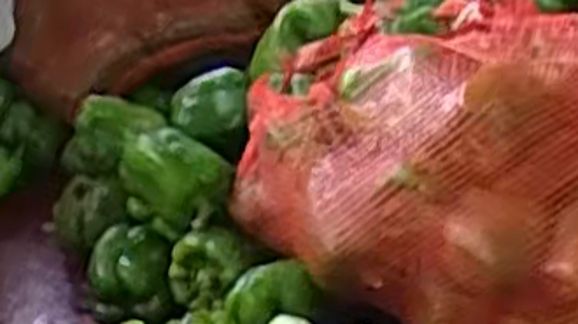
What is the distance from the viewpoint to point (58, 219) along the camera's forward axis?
1.12 m

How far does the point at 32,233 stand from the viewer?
1.11 metres

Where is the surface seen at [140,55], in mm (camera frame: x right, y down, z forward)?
(-155, -112, 1243)

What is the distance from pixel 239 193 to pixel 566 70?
0.28 metres

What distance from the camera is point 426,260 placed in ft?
2.76

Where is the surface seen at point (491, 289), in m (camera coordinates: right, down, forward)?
(0.147, 0.093, 0.838)

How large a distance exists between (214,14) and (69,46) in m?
0.17

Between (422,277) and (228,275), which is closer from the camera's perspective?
(422,277)

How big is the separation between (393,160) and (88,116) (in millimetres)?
331

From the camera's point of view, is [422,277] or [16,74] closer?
[422,277]

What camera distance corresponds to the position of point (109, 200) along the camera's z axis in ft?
3.33

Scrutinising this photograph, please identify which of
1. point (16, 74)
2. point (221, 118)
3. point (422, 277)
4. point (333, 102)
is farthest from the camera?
point (16, 74)

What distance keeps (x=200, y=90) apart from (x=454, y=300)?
354mm

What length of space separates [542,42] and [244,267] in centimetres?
30.9

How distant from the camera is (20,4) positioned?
1.20 metres

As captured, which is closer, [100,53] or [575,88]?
[575,88]

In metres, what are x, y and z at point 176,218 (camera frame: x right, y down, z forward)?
(-0.095, 0.047, 0.990)

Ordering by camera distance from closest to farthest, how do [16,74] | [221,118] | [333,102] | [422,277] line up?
[422,277]
[333,102]
[221,118]
[16,74]

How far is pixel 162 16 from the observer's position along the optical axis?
1.23m

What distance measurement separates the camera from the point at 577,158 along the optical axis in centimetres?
83.8

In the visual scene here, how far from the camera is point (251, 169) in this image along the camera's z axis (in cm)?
95.8

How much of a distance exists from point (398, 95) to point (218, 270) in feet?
0.68

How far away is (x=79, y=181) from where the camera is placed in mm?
1095
